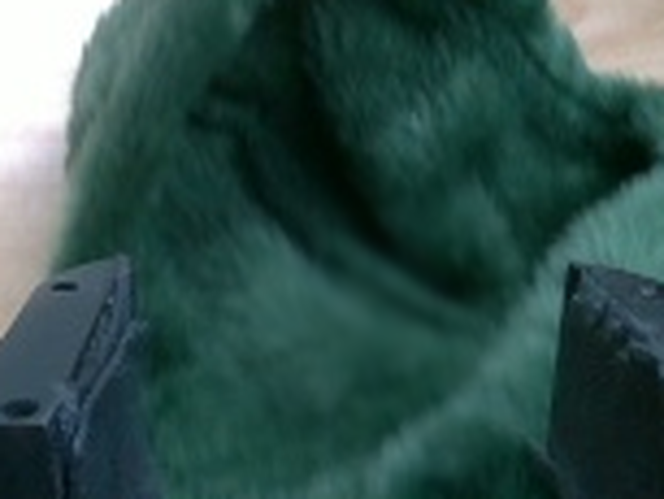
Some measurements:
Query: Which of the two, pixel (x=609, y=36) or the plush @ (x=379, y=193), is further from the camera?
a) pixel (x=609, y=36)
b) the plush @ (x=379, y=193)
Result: a
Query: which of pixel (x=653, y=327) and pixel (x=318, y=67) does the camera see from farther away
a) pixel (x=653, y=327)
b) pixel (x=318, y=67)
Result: b
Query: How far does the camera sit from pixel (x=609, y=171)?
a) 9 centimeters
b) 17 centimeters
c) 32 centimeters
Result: b
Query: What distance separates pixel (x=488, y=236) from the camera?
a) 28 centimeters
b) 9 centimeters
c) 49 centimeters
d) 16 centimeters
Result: d
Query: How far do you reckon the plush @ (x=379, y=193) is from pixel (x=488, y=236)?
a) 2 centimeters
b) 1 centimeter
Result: a
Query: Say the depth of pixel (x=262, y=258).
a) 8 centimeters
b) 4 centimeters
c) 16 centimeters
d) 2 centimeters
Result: c
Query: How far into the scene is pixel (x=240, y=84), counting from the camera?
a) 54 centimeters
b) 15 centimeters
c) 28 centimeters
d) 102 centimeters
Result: b
